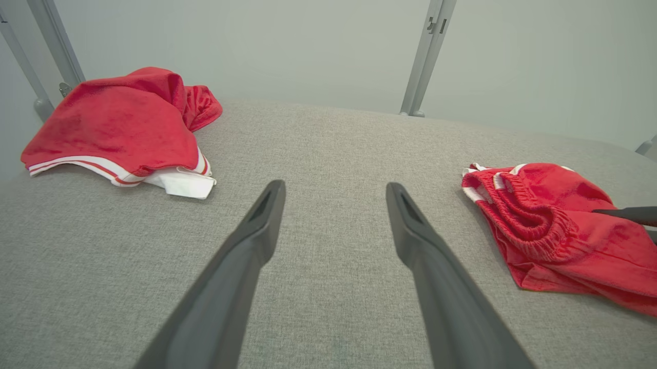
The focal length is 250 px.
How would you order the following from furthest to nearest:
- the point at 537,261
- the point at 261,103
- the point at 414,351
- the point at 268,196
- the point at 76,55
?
the point at 76,55
the point at 261,103
the point at 537,261
the point at 414,351
the point at 268,196

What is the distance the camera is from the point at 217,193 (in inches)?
9.70

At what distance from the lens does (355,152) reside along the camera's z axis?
32.1 centimetres

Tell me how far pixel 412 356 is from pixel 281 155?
0.230 m

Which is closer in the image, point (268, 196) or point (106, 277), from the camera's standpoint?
point (268, 196)

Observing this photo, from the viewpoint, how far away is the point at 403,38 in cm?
64.5

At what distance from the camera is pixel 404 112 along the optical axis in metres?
0.769

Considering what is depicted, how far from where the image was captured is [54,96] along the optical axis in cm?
64.5

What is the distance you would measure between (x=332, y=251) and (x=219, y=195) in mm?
123

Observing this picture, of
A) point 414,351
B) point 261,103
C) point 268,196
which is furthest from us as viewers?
point 261,103

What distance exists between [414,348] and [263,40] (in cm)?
70.7

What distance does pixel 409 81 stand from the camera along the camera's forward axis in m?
0.715

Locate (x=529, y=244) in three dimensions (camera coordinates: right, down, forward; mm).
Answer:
(158, 54, 193)

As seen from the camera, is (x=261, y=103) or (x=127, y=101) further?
(x=261, y=103)

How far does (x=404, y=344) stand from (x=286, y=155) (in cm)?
21.9

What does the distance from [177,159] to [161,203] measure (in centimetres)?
4.3

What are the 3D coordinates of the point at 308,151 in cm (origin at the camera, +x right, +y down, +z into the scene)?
(-2.5, -3.0, 31.2)

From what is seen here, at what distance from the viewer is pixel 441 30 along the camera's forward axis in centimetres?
64.3

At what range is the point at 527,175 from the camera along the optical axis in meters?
0.257

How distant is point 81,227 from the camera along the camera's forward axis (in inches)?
8.12

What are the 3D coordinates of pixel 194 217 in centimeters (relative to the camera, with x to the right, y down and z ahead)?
(-11.9, 3.7, 22.3)

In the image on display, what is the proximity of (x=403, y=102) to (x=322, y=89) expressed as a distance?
24.4 centimetres
